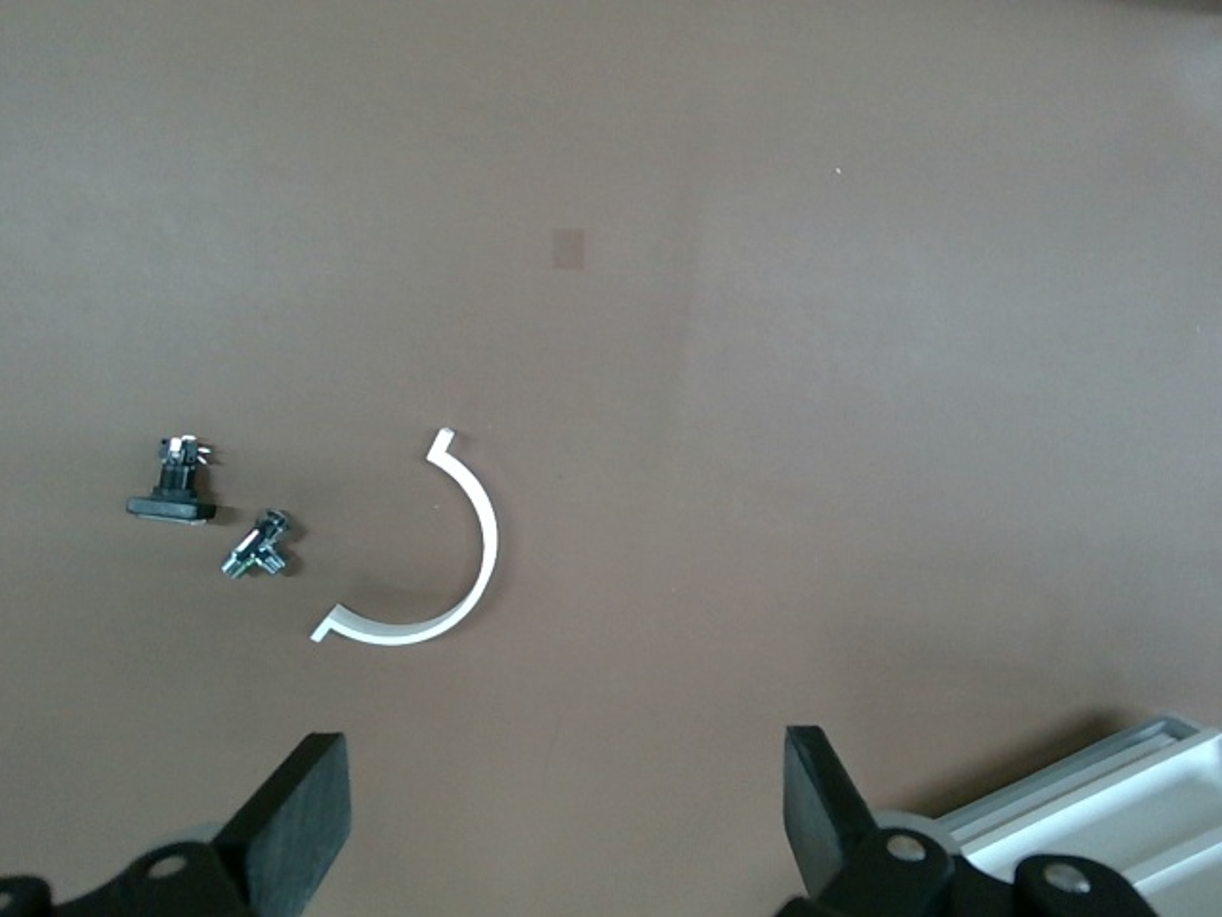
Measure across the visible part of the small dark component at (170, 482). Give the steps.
Real size ≈ 6.2 cm
Opposite edges: (170, 438), (170, 520)
Size in pixels = 520 - 438 = 82 px
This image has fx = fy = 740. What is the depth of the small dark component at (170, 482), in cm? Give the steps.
Distance = focal length * real size / size in pixels = 740 * 6.2 / 82 = 56.0 cm
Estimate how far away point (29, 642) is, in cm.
58.0
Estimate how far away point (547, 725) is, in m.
0.610
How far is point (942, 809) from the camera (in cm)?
63.5
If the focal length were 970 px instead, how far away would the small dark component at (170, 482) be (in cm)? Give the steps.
Distance = focal length * real size / size in pixels = 970 * 6.2 / 82 = 73.3 cm
